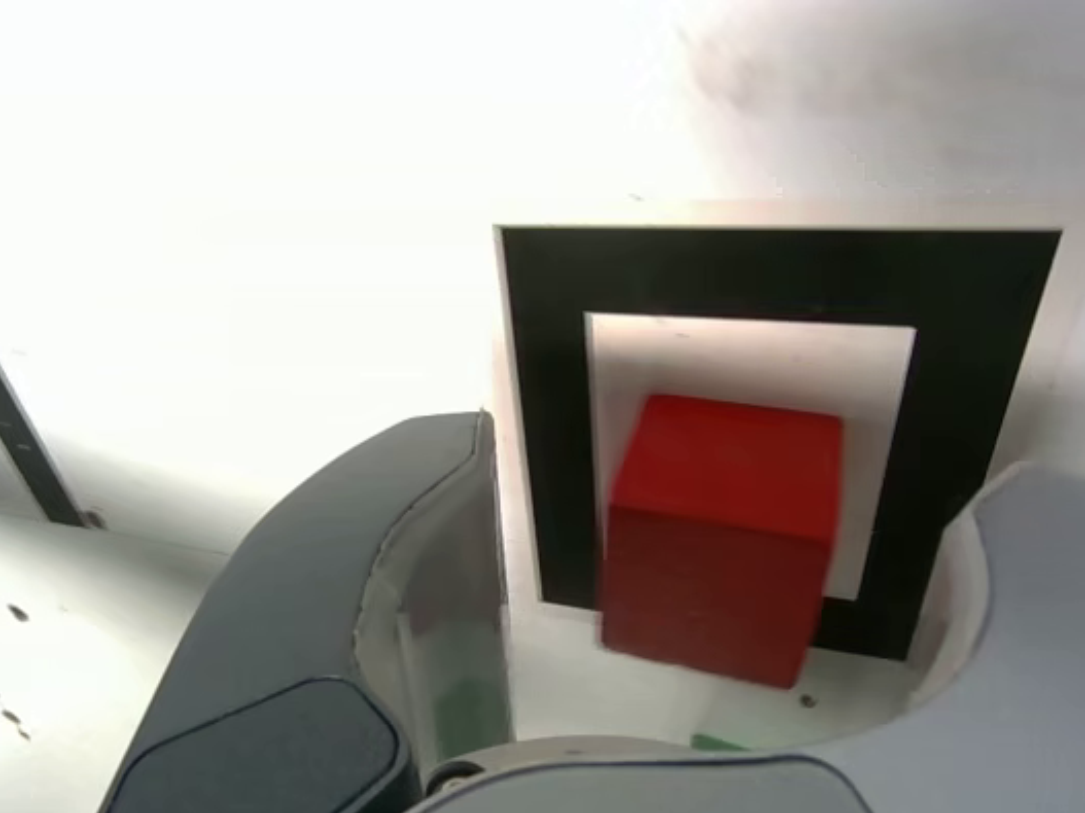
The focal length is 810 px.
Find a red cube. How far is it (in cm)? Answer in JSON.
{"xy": [723, 509], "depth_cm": 14.4}
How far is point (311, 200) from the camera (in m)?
0.173
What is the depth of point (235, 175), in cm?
17.6
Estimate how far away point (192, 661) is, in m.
0.080
